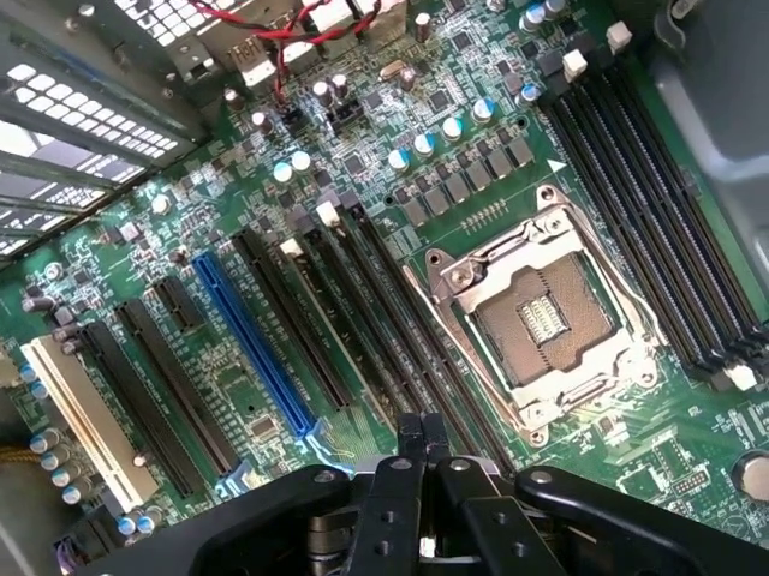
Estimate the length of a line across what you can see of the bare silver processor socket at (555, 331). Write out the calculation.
True span ≈ 8.5 cm
Opposite edges: (493, 238), (600, 397)
Span in the image = √((600 - 493)² + (397 - 238)²) = 192 px
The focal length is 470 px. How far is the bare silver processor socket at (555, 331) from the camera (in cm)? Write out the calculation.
Depth = focal length · true span / span in the image = 470 · 8.5 / 192 = 20.8 cm
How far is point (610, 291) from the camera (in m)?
0.203
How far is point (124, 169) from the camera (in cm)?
19.4
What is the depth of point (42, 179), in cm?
16.6
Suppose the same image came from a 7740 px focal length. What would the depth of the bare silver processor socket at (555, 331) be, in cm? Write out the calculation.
Depth = focal length · true span / span in the image = 7740 · 8.5 / 192 = 342.7 cm
